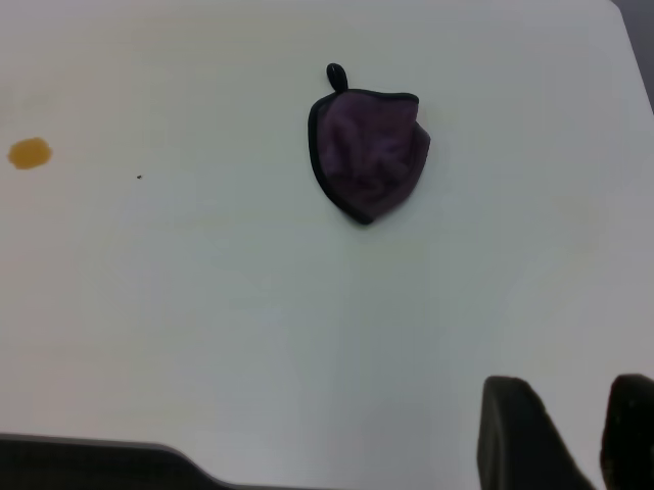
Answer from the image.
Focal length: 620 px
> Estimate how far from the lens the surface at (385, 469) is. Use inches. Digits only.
18
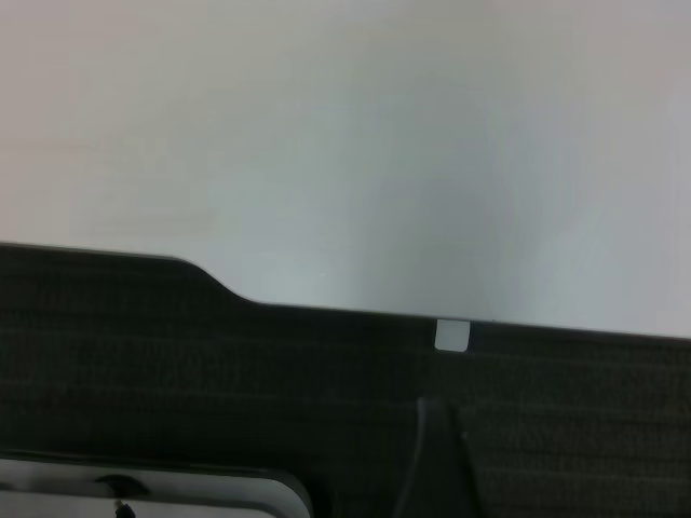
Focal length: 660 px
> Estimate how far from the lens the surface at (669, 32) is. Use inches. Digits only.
18
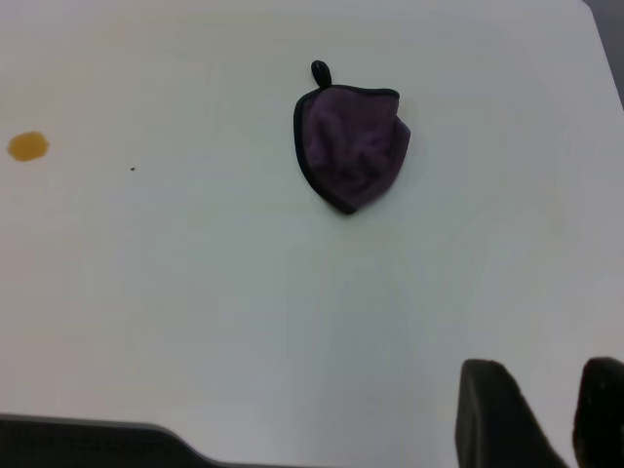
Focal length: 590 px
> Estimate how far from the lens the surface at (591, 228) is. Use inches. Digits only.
23
